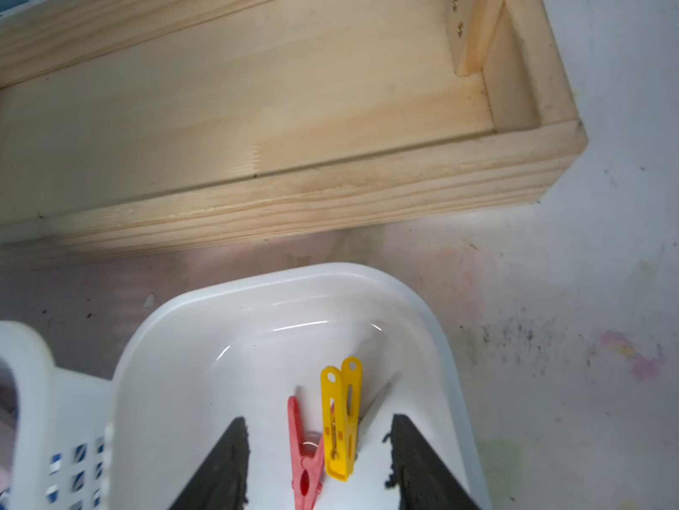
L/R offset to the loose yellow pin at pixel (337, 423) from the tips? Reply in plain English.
To line the gripper up with the loose yellow pin at pixel (337, 423), it needs to move 0.012 metres right.
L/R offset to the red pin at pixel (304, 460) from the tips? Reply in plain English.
To line the gripper up with the red pin at pixel (304, 460), it needs to move 0.006 metres left.
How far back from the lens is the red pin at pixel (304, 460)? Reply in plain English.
From the lens, the red pin at pixel (304, 460) is about 0.159 metres away.
